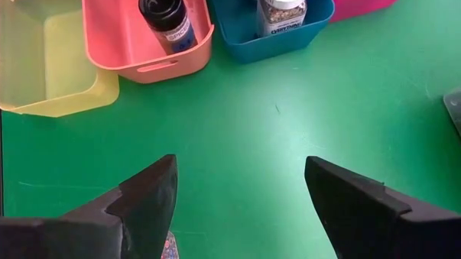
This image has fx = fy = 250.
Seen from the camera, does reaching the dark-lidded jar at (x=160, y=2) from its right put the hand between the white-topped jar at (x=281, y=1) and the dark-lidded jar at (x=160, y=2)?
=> Yes
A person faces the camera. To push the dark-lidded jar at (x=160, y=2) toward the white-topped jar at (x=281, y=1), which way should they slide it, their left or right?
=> Left
